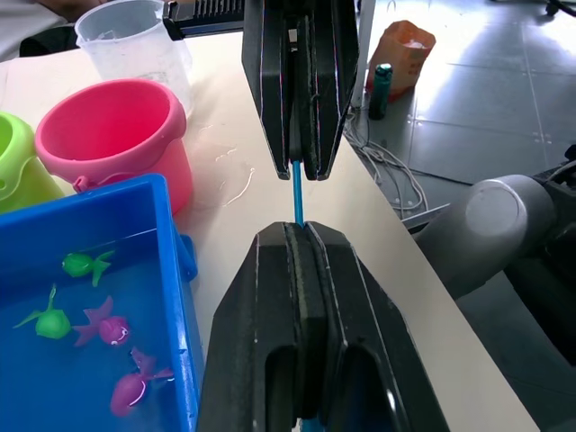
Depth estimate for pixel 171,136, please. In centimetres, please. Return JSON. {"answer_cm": 28.5}
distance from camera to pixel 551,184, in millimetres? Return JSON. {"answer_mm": 410}
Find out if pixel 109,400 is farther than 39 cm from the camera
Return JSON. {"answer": false}
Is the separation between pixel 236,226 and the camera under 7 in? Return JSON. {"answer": false}
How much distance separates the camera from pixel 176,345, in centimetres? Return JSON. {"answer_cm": 17.9}
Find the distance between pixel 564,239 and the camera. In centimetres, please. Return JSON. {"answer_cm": 39.0}
